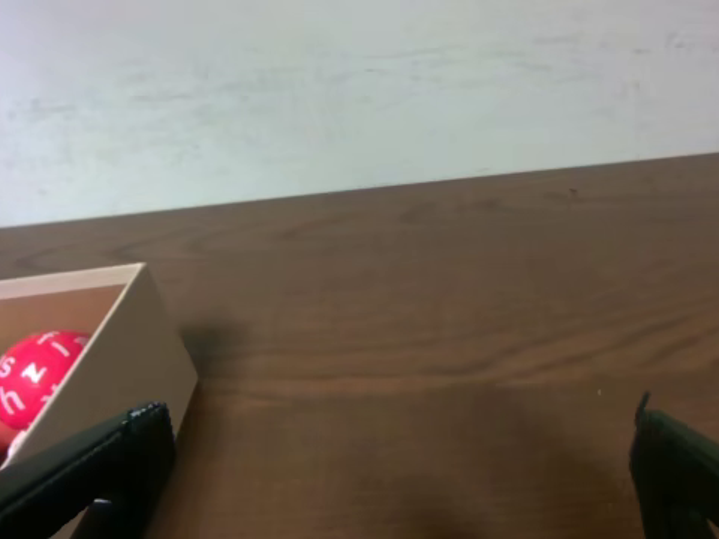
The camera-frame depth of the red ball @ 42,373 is 28 cm.
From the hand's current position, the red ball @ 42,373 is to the left.
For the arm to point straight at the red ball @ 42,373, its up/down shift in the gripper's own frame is 10 cm down.
